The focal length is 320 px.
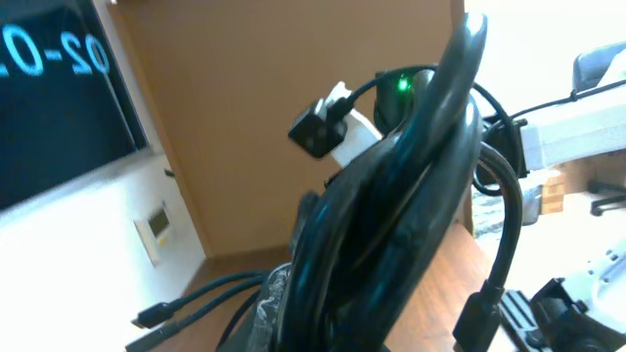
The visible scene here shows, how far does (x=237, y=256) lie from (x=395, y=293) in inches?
40.16

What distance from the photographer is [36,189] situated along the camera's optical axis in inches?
23.27

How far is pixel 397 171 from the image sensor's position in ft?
0.23

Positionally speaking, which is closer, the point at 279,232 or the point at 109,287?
the point at 109,287

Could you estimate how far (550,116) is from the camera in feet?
1.01

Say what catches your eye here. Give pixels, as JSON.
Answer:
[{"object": "thick cables", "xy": [392, 215]}]

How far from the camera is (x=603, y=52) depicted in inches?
83.15

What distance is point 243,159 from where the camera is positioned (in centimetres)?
94.4

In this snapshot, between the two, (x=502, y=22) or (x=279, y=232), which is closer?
(x=279, y=232)

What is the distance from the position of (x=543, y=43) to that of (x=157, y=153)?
2583 mm

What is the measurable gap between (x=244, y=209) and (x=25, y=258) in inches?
21.70

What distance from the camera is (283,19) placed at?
0.80m

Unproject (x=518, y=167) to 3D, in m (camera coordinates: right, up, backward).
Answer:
(0.204, 0.009, -0.313)

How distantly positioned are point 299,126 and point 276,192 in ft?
2.25

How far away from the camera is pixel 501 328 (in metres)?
0.56

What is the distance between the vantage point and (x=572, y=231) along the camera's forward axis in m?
2.09

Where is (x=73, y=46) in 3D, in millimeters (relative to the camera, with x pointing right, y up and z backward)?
(-578, 314, -757)

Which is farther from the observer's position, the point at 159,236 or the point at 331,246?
the point at 159,236
